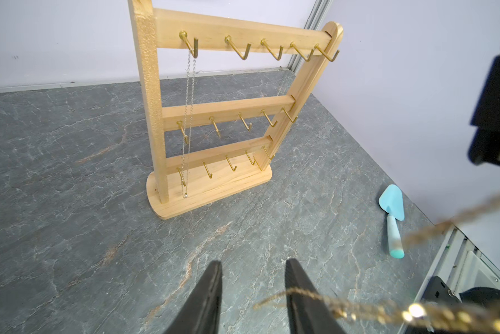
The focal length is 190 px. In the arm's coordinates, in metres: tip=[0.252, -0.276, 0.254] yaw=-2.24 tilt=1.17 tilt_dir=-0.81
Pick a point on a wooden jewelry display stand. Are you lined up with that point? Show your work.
Wooden jewelry display stand: at (161, 28)
Going straight down, the gripper lands at: (201, 307)
Gap right in the image ≈ -0.079 m
Gap up in the image ≈ 0.142 m
Image right, in the arm's axes = (cos(yaw), sin(yaw)) = (cos(-2.24), sin(-2.24)) = (-0.620, -0.784)
Image up, in the arm's axes = (-sin(yaw), cos(yaw)) = (0.784, -0.620)
Move = gap right × image right + gap up × image up = -0.079 × (-0.620, -0.784) + 0.142 × (0.784, -0.620) = (0.160, -0.026) m
Goal = tip + move = (0.252, -0.276) + (0.160, -0.026) = (0.412, -0.302) m
Length of the move = √(0.160² + (-0.026)²) = 0.162 m
Lined up (within 0.02 m)? 0.162 ≥ 0.02, so no
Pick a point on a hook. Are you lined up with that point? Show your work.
Hook: at (228, 37)
Going straight down, the gripper lands at: (201, 307)
Gap right in the image ≈ -0.029 m (measured parallel to the ground, though from here the point appears right of the landing spot)
Gap up in the image ≈ 0.169 m
Image right, in the arm's axes = (cos(yaw), sin(yaw)) = (cos(-2.24), sin(-2.24)) = (-0.620, -0.784)
Image up, in the arm's axes = (-sin(yaw), cos(yaw)) = (0.784, -0.620)
Move = gap right × image right + gap up × image up = -0.029 × (-0.620, -0.784) + 0.169 × (0.784, -0.620) = (0.150, -0.082) m
Goal = tip + move = (0.252, -0.276) + (0.150, -0.082) = (0.402, -0.358) m
Length of the move = √(0.150² + (-0.082)²) = 0.171 m
Lined up (within 0.02 m)? 0.171 ≥ 0.02, so no
